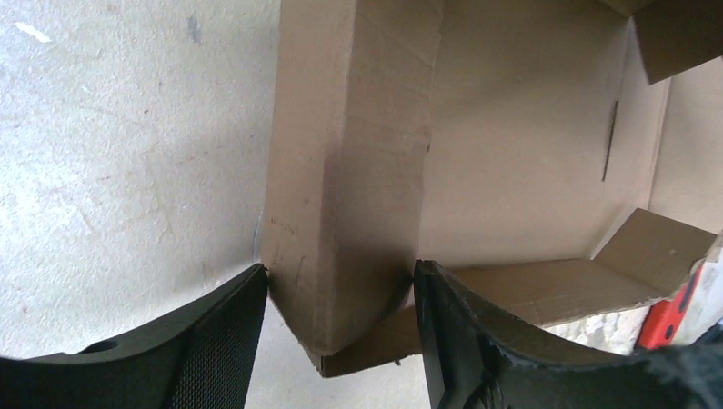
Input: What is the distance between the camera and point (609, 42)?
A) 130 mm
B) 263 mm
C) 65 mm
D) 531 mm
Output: B
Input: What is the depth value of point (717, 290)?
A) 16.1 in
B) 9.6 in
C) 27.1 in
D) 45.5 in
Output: A
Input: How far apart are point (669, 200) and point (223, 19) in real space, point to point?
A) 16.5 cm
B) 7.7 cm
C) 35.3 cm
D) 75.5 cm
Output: C
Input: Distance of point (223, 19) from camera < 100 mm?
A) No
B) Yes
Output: A
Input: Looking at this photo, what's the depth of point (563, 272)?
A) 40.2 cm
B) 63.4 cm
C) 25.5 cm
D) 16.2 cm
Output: C
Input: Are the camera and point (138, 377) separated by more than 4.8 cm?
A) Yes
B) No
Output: A
